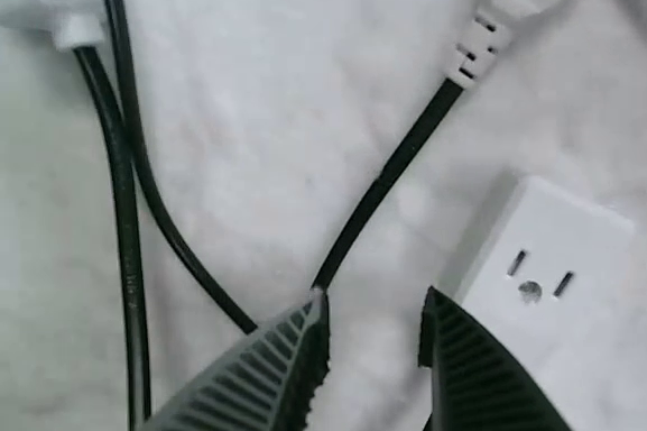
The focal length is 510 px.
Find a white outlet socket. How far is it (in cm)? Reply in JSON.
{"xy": [536, 262], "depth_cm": 13.0}
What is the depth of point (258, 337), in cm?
10.6
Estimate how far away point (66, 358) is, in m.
0.16
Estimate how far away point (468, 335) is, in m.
0.11
